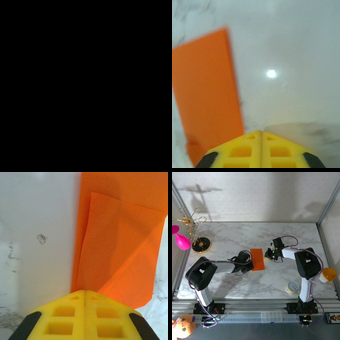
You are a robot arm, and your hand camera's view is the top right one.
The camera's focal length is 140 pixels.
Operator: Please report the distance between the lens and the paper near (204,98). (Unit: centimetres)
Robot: The paper near (204,98) lies at roughly 13.0 cm from the camera.
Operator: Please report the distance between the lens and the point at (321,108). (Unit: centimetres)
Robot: The point at (321,108) lies at roughly 6.8 cm from the camera.
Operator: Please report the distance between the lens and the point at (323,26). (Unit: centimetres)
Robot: The point at (323,26) lies at roughly 6.2 cm from the camera.
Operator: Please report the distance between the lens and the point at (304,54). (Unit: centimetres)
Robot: The point at (304,54) lies at roughly 6.9 cm from the camera.
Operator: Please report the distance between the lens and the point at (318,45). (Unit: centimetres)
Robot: The point at (318,45) lies at roughly 6.4 cm from the camera.
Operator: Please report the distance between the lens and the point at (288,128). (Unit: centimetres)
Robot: The point at (288,128) lies at roughly 8.1 cm from the camera.
